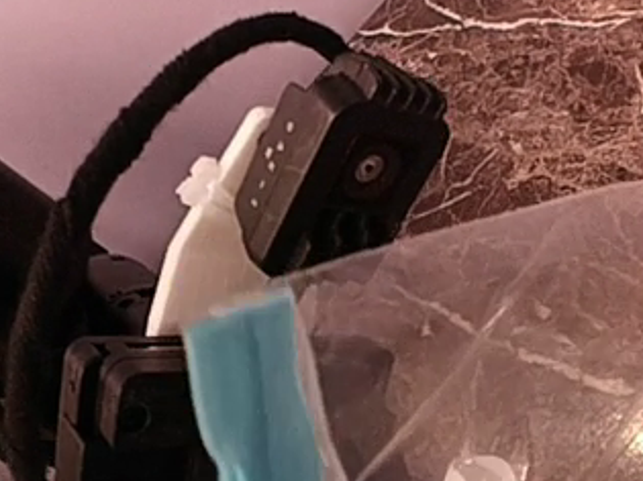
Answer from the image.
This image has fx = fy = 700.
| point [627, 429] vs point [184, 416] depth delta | 4.7 in |
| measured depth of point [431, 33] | 21.8 in |
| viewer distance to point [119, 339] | 6.6 in |
